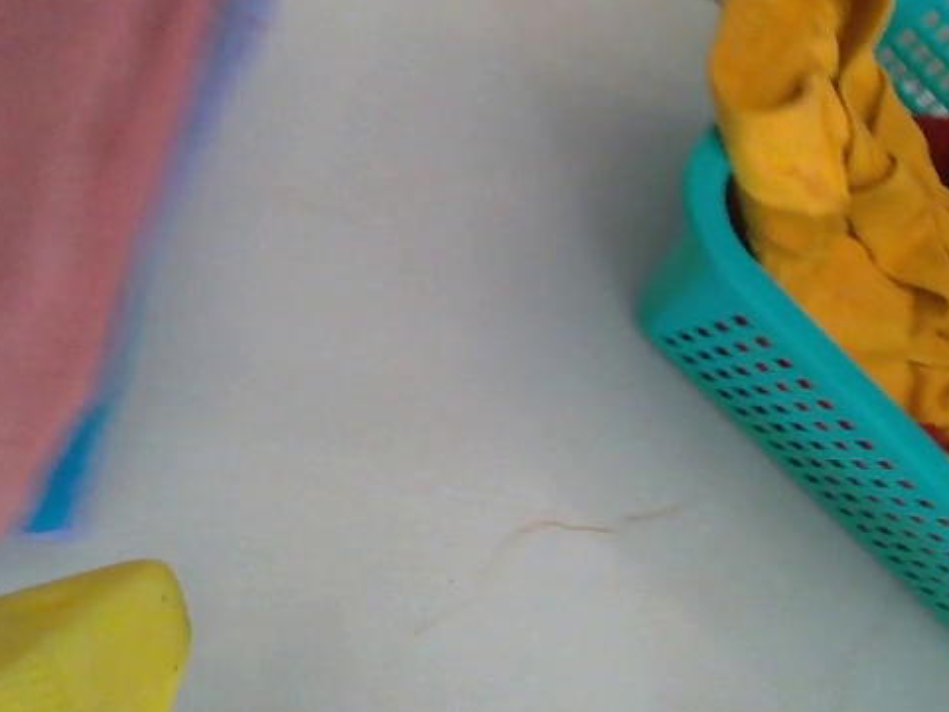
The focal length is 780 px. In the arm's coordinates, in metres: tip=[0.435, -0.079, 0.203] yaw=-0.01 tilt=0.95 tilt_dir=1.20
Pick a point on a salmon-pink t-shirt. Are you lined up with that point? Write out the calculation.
Salmon-pink t-shirt: at (46, 174)
Going straight down, the gripper lands at: (317, 635)
Offset right in the picture ≈ -0.083 m
Offset up in the picture ≈ 0.088 m
Picture right, in the arm's axes = (cos(yaw), sin(yaw)) = (cos(-0.01), sin(-0.01)) = (1.000, -0.010)
Picture up, in the arm's axes = (-sin(yaw), cos(yaw)) = (0.010, 1.000)
Move = offset right × picture right + offset up × picture up = -0.083 × (1.000, -0.010) + 0.088 × (0.010, 1.000) = (-0.082, 0.089) m
Target = tip + move = (0.435, -0.079) + (-0.082, 0.089) = (0.353, 0.010) m
Distance to move = √((-0.082)² + 0.089²) = 0.121 m
Lined up (within 0.02 m)? 0.121 ≥ 0.02, so no
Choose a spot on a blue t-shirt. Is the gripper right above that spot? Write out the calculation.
Blue t-shirt: at (62, 490)
Going straight down, the gripper lands at: (317, 635)
Offset right in the picture ≈ -0.073 m
Offset up in the picture ≈ 0.033 m
Picture right, in the arm's axes = (cos(yaw), sin(yaw)) = (cos(-0.01), sin(-0.01)) = (1.000, -0.010)
Picture up, in the arm's axes = (-sin(yaw), cos(yaw)) = (0.010, 1.000)
Move = offset right × picture right + offset up × picture up = -0.073 × (1.000, -0.010) + 0.033 × (0.010, 1.000) = (-0.073, 0.034) m
Target = tip + move = (0.435, -0.079) + (-0.073, 0.034) = (0.362, -0.045) m
Distance to move = √((-0.073)² + 0.034²) = 0.081 m
Lined up (within 0.02 m)? 0.081 ≥ 0.02, so no
